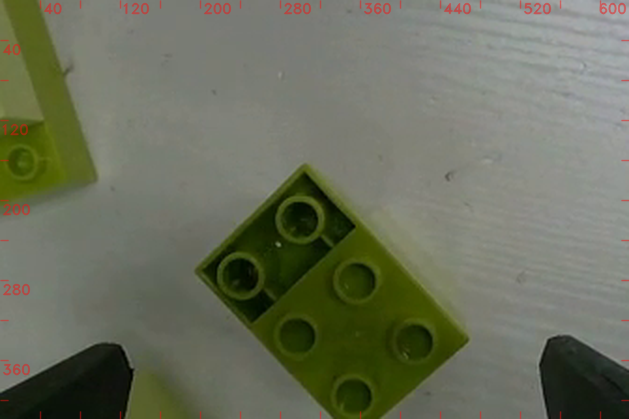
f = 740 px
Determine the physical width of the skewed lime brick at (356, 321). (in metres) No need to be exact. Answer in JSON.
{"estimate_m": 0.03}
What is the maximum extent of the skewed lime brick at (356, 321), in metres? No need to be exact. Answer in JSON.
{"estimate_m": 0.05}
